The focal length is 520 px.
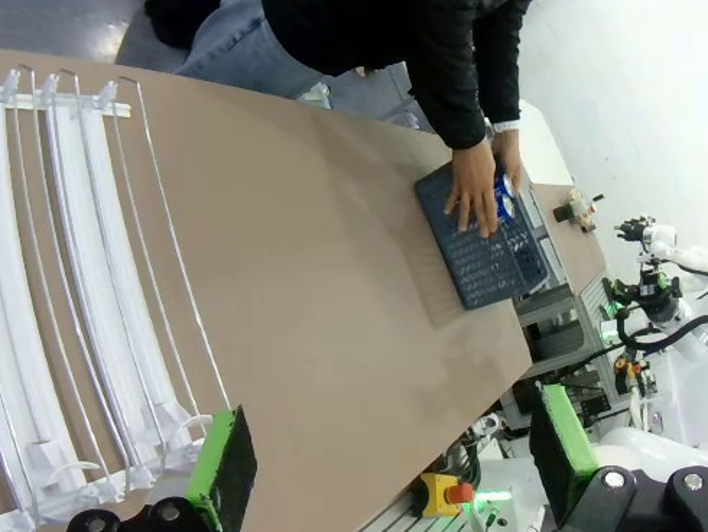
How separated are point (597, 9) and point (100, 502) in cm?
535.9

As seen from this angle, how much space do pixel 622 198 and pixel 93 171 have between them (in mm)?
4633

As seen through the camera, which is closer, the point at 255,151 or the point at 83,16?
the point at 255,151

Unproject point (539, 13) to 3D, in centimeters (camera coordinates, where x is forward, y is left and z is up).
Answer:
(461.0, -184.4, 254.5)

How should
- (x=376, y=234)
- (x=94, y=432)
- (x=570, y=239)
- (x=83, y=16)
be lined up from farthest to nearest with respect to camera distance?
(x=570, y=239) > (x=83, y=16) > (x=376, y=234) > (x=94, y=432)

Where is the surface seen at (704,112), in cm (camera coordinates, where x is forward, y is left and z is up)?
(372.8, -305.9, 136.0)

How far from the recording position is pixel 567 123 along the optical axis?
4517 mm

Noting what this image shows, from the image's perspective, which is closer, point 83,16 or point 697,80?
point 83,16

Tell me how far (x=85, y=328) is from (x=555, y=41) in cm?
518.1

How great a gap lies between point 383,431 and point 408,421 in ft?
0.20

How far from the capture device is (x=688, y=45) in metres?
3.76

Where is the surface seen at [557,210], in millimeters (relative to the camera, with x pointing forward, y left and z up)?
(2711, -1113, 307)

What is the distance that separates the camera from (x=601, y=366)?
2426 mm

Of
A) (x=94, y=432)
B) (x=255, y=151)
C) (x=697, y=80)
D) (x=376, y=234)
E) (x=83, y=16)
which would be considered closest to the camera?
(x=94, y=432)

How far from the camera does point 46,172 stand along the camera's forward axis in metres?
0.43

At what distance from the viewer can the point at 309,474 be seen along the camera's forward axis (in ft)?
1.82

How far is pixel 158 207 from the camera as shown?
20.71 inches

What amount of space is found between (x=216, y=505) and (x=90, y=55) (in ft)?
7.10

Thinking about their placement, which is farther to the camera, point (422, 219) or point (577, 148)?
point (577, 148)

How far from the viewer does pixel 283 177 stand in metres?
0.71

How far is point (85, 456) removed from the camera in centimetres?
37.3

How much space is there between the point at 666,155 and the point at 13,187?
15.672ft

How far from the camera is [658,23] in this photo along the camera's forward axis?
3.92 metres
